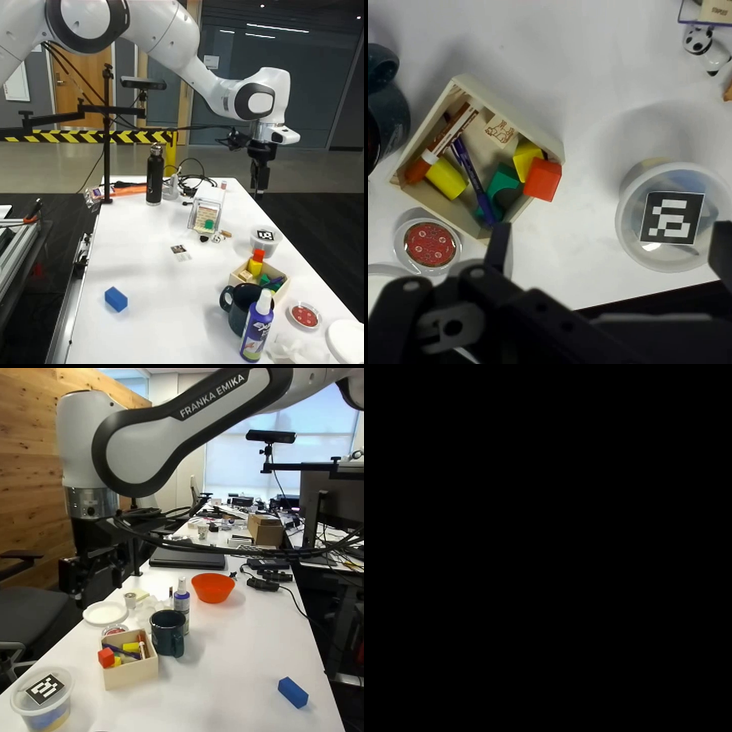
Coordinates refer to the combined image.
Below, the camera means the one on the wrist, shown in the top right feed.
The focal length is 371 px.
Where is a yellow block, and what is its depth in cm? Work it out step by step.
Location: (526, 156)
Edges: (516, 170), (536, 146)
Size in the image = √((536 − 516)² + (170 − 146)²) = 31 px
Actual size ≈ 3.2 cm
Depth = focal length × actual size / size in the image = 371 × 3.2 / 31 = 38.3 cm
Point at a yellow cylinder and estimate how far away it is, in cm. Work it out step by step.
Location: (446, 178)
Edges: (432, 165), (461, 193)
Size in the image = √((461 − 432)² + (193 − 165)²) = 40 px
Actual size ≈ 4.4 cm
Depth = focal length × actual size / size in the image = 371 × 4.4 / 40 = 40.8 cm
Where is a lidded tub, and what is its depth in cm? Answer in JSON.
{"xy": [674, 217], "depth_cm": 37.3}
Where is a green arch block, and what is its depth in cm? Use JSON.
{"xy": [503, 180], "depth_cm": 40.8}
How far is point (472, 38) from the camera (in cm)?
38.5
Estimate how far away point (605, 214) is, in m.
0.464
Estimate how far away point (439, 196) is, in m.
0.420
